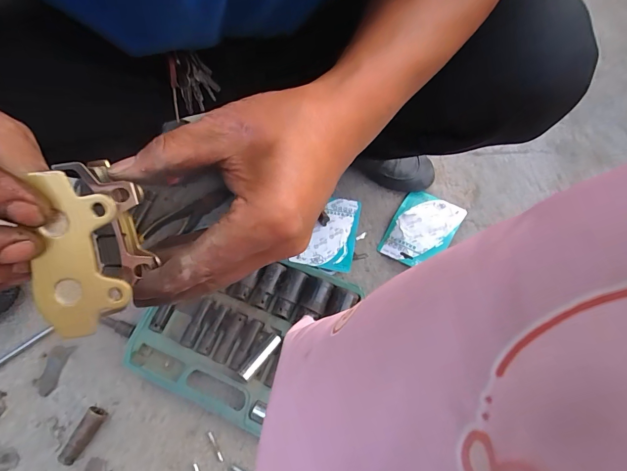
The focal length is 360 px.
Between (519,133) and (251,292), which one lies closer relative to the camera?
(519,133)

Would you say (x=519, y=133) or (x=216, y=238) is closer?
(x=216, y=238)

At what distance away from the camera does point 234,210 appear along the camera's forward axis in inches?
6.64

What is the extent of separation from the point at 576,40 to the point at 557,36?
15mm

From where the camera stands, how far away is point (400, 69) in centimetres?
22.3

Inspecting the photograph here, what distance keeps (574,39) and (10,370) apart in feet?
2.771

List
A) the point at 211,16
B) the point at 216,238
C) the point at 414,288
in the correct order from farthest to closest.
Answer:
the point at 211,16 > the point at 216,238 > the point at 414,288

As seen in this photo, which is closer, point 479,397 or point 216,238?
point 479,397

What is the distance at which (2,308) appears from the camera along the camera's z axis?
22.71 inches

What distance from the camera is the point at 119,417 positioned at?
0.548m

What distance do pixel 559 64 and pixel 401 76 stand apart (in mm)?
180

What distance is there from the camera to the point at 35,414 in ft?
1.833

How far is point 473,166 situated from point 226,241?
24.36 inches

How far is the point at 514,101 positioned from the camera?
1.068ft

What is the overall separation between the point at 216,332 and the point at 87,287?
42.5cm

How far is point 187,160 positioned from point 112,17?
187 mm

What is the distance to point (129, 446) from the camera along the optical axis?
0.538 meters

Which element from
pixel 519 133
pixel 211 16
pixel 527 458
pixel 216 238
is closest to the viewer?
pixel 527 458

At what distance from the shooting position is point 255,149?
176 millimetres

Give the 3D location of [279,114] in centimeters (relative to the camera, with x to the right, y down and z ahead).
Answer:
(-1.8, -6.2, 18.5)

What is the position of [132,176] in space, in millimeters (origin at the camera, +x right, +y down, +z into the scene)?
(-90, -29, 179)

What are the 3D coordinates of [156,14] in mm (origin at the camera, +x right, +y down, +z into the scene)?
(-120, -169, 276)

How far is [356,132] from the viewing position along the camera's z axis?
0.207 m
